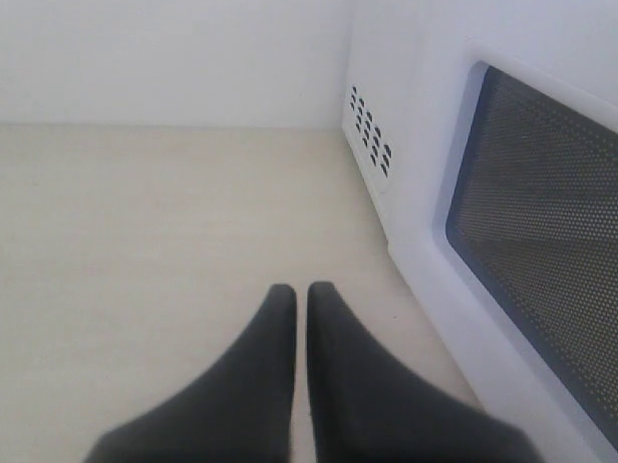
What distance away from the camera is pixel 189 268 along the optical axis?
0.389 meters

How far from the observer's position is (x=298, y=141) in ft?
1.980

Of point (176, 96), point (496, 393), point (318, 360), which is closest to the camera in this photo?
point (318, 360)

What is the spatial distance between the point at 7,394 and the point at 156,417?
28.1 centimetres

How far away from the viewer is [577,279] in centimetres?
22.6

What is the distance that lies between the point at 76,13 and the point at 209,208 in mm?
275

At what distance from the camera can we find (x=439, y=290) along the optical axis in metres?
0.321

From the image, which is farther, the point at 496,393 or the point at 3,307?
the point at 3,307

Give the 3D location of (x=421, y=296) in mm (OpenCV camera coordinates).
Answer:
(79, 45, 352)

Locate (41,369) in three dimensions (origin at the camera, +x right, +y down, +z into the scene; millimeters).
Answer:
(-161, 83, 303)

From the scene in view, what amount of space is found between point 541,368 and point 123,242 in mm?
318

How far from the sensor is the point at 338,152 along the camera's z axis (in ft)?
1.927

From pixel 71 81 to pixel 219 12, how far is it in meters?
0.192

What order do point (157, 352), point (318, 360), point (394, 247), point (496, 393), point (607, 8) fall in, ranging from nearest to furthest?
point (318, 360) < point (607, 8) < point (496, 393) < point (157, 352) < point (394, 247)

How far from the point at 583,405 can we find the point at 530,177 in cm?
10.6

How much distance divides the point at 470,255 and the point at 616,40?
151 millimetres

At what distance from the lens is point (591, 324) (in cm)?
22.2

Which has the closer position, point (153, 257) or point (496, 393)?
point (496, 393)

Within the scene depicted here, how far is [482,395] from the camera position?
0.286m

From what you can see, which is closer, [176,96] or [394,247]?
[394,247]

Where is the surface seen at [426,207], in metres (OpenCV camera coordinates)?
(0.085, -0.017, 0.357)

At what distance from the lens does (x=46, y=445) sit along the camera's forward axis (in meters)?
0.265

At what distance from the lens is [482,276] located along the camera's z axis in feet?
0.961
